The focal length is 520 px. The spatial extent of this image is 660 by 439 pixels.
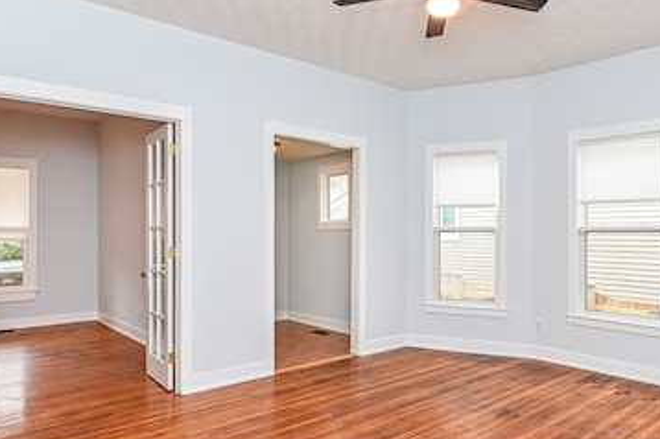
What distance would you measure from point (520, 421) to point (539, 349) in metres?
1.84

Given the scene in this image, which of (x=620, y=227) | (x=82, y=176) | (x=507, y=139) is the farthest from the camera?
(x=82, y=176)

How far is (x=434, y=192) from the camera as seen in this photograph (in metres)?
5.87

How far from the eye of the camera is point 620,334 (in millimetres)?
4467

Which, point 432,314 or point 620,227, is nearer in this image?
point 620,227

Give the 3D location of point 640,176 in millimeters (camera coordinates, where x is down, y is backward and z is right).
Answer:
(-398, -4396, 2851)

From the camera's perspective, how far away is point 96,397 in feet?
14.6

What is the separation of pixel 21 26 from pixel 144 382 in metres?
2.94

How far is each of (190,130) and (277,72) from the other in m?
1.04

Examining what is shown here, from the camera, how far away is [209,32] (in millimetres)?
4522

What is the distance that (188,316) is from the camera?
14.7ft

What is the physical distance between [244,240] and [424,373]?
2.07 m

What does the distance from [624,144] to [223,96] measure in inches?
144

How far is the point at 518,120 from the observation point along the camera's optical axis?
5.31 metres

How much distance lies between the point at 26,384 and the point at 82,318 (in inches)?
136

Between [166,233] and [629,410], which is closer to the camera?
[629,410]

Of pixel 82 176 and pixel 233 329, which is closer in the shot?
pixel 233 329

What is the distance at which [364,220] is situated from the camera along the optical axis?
565 centimetres

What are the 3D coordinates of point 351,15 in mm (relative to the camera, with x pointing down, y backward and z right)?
(-1550, -4004, 187)

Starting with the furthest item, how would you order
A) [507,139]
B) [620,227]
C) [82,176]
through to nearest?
1. [82,176]
2. [507,139]
3. [620,227]

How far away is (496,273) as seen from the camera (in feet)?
17.8

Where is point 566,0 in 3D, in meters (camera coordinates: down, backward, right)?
(-1.55, -3.50, 1.69)

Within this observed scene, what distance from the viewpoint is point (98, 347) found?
6.39 metres
